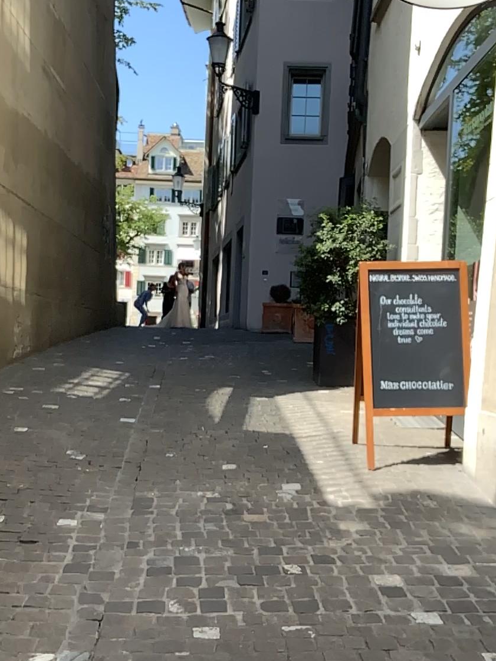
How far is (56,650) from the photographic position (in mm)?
2942

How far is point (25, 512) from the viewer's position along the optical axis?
4.26 meters

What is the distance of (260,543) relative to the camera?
3998mm

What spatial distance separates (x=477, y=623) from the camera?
3.20 m

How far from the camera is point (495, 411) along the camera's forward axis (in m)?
4.73

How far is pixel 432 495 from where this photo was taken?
186 inches

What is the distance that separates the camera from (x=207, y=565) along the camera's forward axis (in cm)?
372

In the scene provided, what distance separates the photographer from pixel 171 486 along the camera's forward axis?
4.87m

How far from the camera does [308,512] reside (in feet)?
14.6
